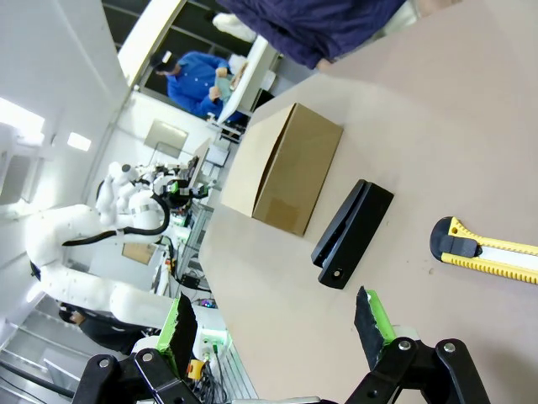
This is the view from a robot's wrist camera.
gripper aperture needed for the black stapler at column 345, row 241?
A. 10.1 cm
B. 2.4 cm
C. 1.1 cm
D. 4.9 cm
D
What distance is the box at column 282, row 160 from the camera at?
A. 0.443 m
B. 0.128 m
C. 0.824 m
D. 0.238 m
A
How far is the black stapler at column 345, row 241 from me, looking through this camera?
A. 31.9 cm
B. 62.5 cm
A
